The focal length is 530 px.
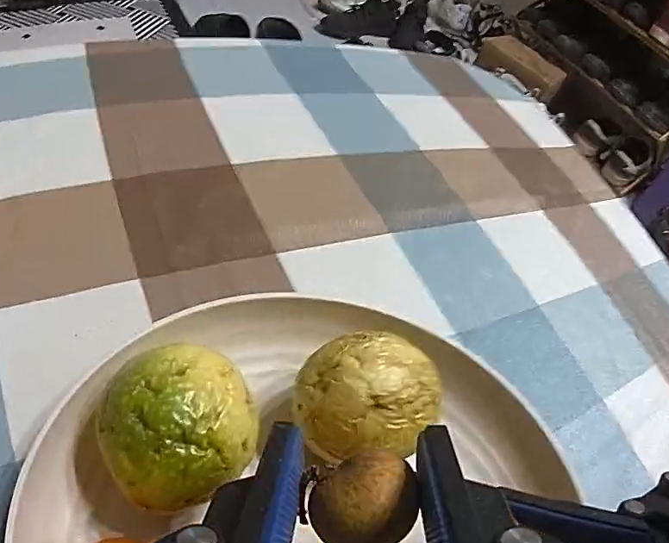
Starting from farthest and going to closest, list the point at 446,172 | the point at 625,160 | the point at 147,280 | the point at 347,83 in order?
the point at 625,160, the point at 347,83, the point at 446,172, the point at 147,280

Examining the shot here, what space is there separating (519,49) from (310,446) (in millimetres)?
1763

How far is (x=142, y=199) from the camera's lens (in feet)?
0.894

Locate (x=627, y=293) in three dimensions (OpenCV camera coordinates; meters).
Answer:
(0.221, 0.014, 0.359)

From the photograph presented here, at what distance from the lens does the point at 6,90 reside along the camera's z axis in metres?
0.296

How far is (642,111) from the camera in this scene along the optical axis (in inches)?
56.70

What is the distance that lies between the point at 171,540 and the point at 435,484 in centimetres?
5.1

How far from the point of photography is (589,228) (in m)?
0.396

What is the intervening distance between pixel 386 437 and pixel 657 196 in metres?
1.612

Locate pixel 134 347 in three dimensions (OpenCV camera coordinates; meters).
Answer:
(-0.075, 0.028, 0.187)

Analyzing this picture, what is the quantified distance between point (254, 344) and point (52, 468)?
98 mm

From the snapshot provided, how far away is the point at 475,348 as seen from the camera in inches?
10.93

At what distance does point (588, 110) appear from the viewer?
1631 mm

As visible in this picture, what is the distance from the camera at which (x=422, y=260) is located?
0.308 metres

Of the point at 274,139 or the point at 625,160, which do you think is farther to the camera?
the point at 625,160

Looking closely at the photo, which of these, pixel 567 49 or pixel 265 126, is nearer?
pixel 265 126

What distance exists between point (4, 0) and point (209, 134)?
1.502 meters

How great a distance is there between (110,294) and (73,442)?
85mm

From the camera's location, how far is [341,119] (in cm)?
37.9

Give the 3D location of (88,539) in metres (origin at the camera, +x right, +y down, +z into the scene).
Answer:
(-0.087, 0.092, 0.154)

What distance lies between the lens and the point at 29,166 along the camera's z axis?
262 millimetres

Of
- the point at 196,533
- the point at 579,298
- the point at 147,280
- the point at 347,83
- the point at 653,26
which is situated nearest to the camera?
the point at 196,533

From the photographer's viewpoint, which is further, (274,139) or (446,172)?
(446,172)
